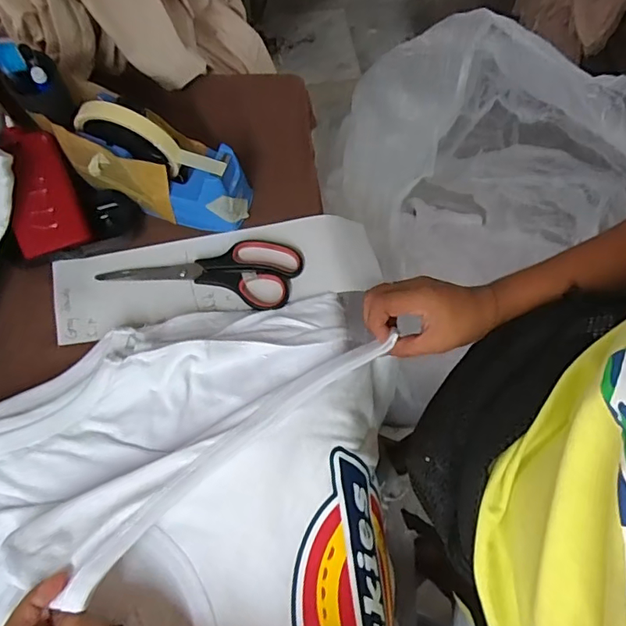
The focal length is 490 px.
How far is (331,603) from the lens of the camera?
0.358 m

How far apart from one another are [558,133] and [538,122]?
35 mm

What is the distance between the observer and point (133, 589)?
0.351 m

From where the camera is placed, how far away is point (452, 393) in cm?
39.9

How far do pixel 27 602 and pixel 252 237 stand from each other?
32.1cm

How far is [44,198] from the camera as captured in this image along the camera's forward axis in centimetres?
42.0

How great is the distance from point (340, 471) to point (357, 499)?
27mm

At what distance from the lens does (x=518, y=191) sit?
2.245 feet

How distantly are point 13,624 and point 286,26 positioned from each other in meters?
1.537

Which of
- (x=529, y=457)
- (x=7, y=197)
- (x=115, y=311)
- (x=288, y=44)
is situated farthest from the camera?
(x=288, y=44)

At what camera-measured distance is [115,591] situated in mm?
348

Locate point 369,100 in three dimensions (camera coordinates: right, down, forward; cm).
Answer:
(7.1, -26.5, 61.0)

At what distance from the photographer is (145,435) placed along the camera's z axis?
1.259 ft

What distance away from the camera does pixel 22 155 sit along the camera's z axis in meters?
0.414

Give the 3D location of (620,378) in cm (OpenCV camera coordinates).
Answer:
(13.1, 2.8, 20.8)

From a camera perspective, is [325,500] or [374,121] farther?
[374,121]

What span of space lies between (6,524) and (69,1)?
41.5cm

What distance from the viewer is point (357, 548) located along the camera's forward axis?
377 mm

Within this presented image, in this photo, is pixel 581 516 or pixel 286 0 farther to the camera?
pixel 286 0

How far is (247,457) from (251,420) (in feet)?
0.093

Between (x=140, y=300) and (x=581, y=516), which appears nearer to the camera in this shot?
(x=581, y=516)

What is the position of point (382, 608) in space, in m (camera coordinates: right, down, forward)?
(0.053, 0.228, 0.377)

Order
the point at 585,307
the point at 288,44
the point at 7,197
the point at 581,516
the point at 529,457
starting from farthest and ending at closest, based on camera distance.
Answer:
the point at 288,44 > the point at 7,197 > the point at 585,307 > the point at 529,457 > the point at 581,516
